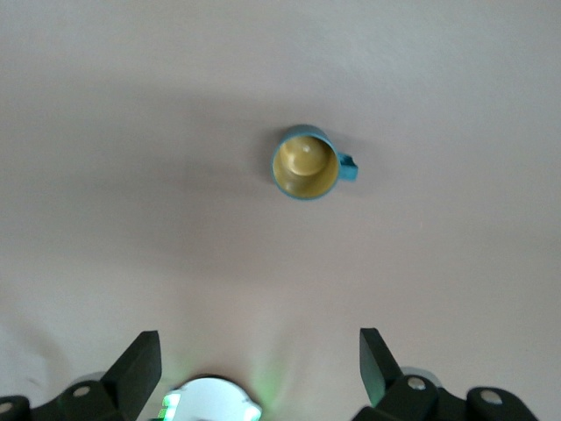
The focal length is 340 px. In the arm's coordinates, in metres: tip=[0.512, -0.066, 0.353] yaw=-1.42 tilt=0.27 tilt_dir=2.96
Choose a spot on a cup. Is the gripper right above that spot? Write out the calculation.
Cup: at (308, 166)
Going straight down, the gripper lands at: (293, 165)
Error right in the image ≈ 0.022 m
Error up in the image ≈ 0.000 m
Image right, in the arm's axes = (cos(yaw), sin(yaw)) = (cos(-1.42), sin(-1.42)) = (0.150, -0.989)
Image up, in the arm's axes = (-sin(yaw), cos(yaw)) = (0.989, 0.150)
Move = error right × image right + error up × image up = 0.022 × (0.150, -0.989) + 0.000 × (0.989, 0.150) = (0.003, -0.022) m
Target = tip + move = (0.512, -0.066) + (0.003, -0.022) = (0.515, -0.088) m
Length of the move = √(0.003² + (-0.022)²) = 0.022 m
Lined up (within 0.02 m)? 0.022 ≥ 0.02, so no
